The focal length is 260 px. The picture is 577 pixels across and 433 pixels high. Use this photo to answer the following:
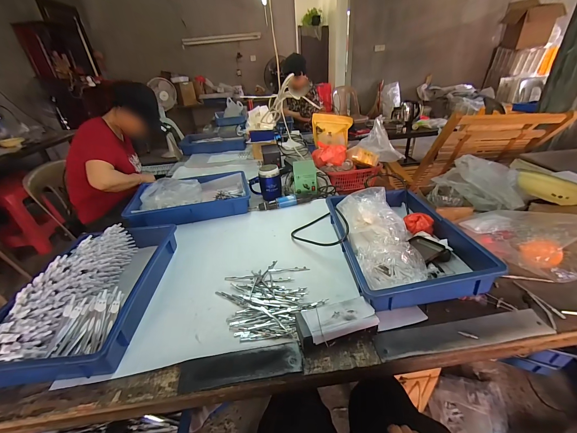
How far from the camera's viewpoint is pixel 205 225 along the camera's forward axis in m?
0.939

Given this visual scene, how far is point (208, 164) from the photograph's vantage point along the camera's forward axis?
1548 millimetres

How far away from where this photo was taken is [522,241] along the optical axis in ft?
1.889

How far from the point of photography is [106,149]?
1204 millimetres

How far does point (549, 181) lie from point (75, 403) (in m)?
1.179

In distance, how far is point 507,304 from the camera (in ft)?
1.759

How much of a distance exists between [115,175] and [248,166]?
0.651 m

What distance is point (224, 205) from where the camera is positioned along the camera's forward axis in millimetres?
959

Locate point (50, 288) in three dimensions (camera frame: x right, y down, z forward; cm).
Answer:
(-50.4, 15.3, 54.3)

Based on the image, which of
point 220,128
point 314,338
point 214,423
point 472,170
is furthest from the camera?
point 220,128

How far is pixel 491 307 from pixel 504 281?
11.4 cm

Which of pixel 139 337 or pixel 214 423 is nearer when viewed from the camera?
pixel 139 337

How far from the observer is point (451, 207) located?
80.6 centimetres

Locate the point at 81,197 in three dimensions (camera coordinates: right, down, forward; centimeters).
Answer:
(-102.4, -9.3, 126.7)

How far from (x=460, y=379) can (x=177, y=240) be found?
118.7 centimetres

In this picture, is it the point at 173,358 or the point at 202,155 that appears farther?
the point at 202,155

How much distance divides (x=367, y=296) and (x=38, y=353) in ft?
2.097

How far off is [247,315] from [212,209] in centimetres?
50.4

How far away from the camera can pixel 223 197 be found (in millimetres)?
947

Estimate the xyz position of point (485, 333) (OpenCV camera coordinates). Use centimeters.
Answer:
(38.0, 22.5, 49.4)

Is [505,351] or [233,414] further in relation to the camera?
[233,414]

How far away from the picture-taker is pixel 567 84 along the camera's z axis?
128.9 centimetres

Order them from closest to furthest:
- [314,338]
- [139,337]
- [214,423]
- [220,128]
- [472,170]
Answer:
[314,338]
[139,337]
[472,170]
[214,423]
[220,128]
